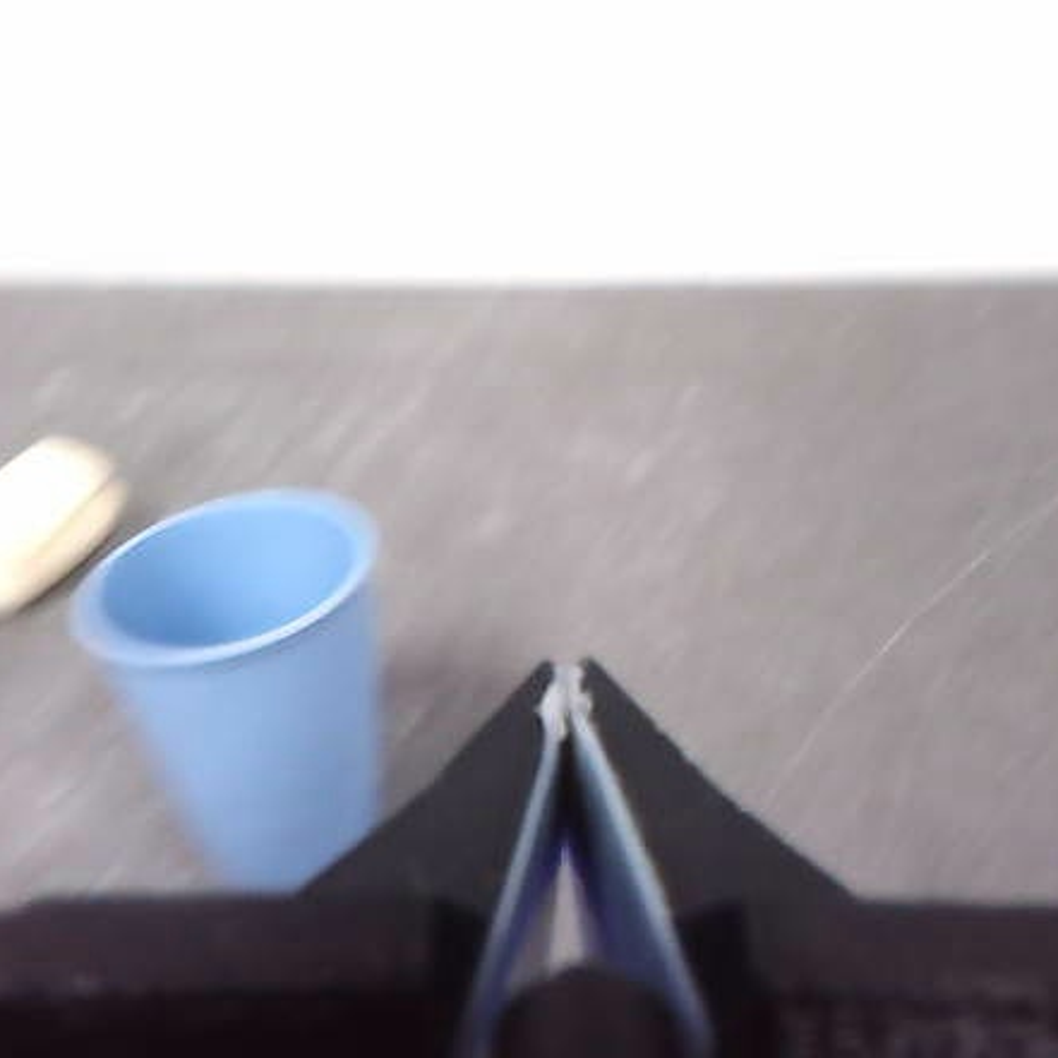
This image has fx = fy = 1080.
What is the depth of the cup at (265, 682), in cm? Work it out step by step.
Real span ≈ 7.7 cm
Edges: (147, 751), (376, 619)
Apparent span = √((376 - 147)² + (751 - 619)²) = 264 px
Distance = focal length × real span / apparent span = 1080 × 7.7 / 264 = 31.5 cm
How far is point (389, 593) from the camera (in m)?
0.482
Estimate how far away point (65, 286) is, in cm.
87.2
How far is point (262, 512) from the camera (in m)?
0.358
